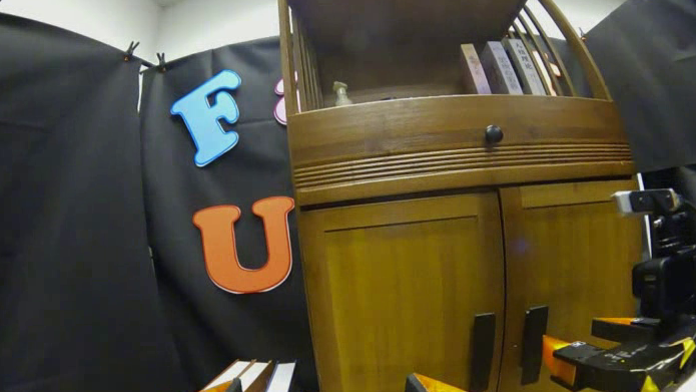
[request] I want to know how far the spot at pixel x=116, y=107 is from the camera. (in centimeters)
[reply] 81.2
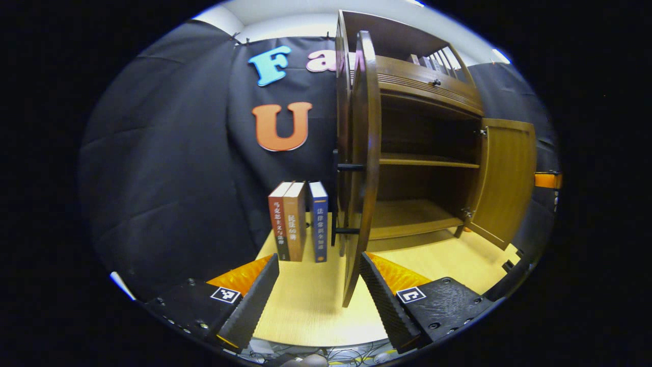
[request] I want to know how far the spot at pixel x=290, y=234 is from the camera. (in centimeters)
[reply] 46.6
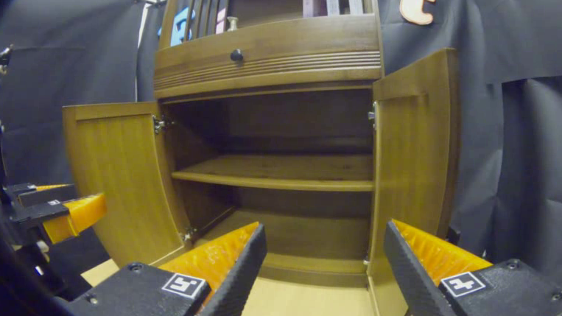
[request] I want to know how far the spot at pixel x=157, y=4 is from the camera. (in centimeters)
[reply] 103.9
